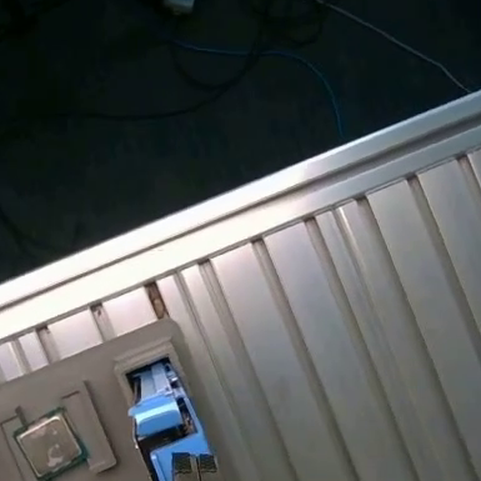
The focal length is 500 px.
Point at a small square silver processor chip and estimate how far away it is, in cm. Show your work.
Location: (49, 444)
Opposite edges: (36, 421), (63, 469)
Span in pixels = sqrt((63 - 36)^2 + (469 - 421)^2) = 55 px
True span: about 3.6 cm
Distance from the camera = focal length * true span / span in pixels = 500 * 3.6 / 55 = 32.7 cm
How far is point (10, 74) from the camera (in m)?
1.152
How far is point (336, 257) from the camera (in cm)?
34.4
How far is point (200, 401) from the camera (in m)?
0.334
